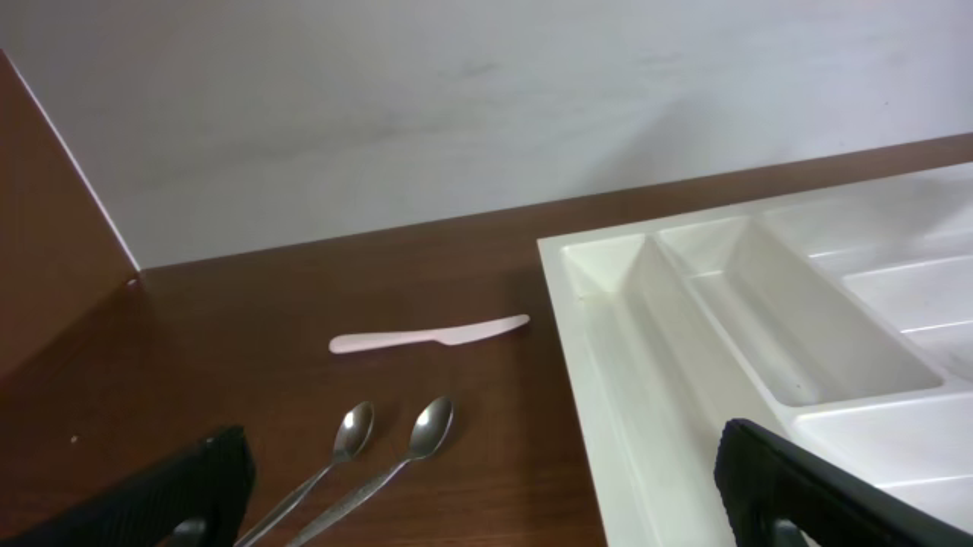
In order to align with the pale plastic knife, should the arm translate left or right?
Left
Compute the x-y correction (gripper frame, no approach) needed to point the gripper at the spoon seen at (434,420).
1.4 inches left, then 5.9 inches down
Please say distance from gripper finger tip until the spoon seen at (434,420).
9.1 inches
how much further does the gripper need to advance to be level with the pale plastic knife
11.5 inches
